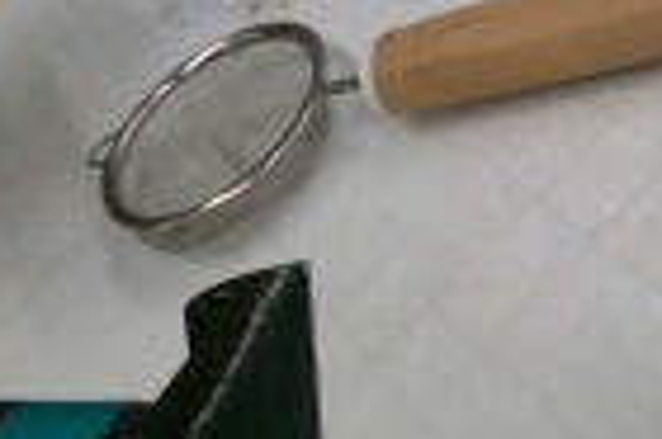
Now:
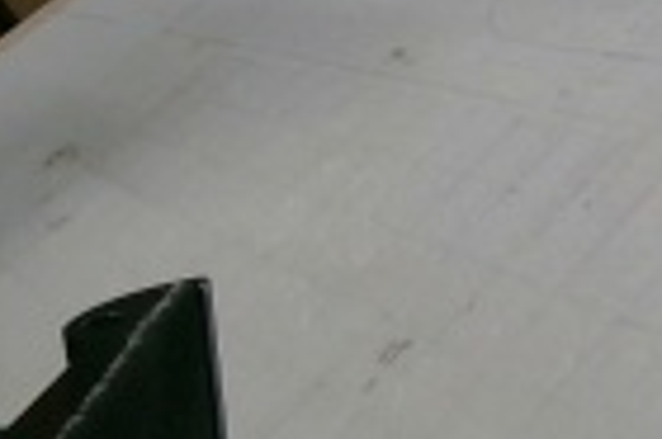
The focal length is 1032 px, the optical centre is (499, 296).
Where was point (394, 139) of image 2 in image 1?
out of view
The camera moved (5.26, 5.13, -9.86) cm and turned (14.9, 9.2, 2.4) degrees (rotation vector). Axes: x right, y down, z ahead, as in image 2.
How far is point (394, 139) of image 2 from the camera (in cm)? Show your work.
Match in image 1: out of view, so can't triangulate
Depth ≈ 31.1 cm
